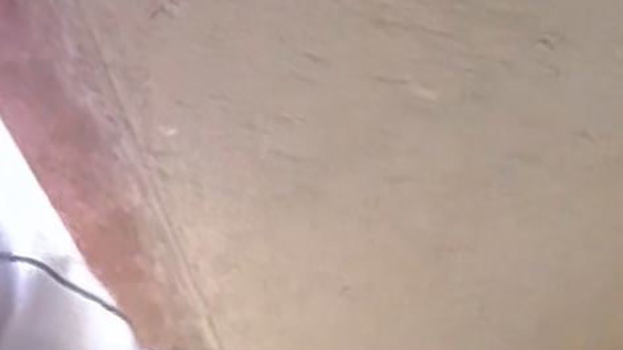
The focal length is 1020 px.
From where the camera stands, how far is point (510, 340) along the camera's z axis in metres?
0.858

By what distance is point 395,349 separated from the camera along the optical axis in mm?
762

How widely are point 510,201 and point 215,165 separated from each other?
231mm

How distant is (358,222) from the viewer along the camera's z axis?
0.602 meters

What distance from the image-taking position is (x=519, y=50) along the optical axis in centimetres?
52.5

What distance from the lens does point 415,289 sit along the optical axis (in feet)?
2.295

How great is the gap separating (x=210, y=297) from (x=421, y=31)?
209 mm

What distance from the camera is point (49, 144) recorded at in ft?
1.470

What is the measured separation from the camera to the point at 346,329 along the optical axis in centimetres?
70.3

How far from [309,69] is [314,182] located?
94 mm

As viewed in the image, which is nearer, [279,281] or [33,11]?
[33,11]

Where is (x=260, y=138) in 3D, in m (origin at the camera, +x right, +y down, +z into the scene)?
(-0.024, -0.018, 0.498)

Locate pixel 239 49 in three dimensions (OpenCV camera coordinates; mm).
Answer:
(-30, -53, 446)

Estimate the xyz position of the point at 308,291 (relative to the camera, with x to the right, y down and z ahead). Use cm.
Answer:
(-0.2, 7.2, 63.9)

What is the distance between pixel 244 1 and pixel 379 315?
33.5cm

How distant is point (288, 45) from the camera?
455 mm

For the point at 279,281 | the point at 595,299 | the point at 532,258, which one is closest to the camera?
the point at 279,281

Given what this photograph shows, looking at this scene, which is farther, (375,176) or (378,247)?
(378,247)

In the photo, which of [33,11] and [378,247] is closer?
[33,11]

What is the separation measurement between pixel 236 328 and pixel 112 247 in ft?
0.441

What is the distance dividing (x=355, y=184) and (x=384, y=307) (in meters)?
0.161

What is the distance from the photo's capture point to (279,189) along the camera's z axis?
0.541 m

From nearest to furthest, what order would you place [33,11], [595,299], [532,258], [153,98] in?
[33,11] < [153,98] < [532,258] < [595,299]
